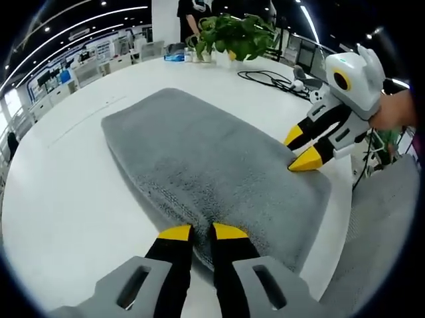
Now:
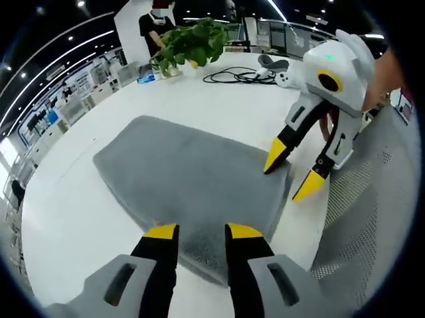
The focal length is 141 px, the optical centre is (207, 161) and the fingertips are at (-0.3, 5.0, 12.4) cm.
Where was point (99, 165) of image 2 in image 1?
[107, 129]
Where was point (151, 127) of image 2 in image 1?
[177, 101]
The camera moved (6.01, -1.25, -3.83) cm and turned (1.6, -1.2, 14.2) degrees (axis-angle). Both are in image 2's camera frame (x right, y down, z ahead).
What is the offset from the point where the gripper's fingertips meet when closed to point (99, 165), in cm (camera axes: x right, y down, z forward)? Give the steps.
Same point in image 1: (107, 129)
Lens distortion: too large to triangulate
Depth by eye ≈ 23.3 cm
Right of the camera ≈ -22.7 cm
Down from the camera ≈ 0.8 cm
Offset = (right, down, depth) − fingertips = (-22.7, 0.8, 23.3) − (-0.3, 5.0, 12.4) = (-22.4, -4.2, 10.9) cm
Between the fingers? no
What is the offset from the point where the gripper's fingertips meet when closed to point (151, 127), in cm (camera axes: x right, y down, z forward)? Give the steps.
Same point in image 1: (177, 101)
Lens distortion: too large to triangulate
Depth by eye ≈ 28.9 cm
Right of the camera ≈ -12.6 cm
Down from the camera ≈ -7.6 cm
Offset = (right, down, depth) − fingertips = (-12.6, -7.6, 28.9) − (-0.3, 5.0, 12.4) = (-12.3, -12.6, 16.5) cm
Between the fingers? no
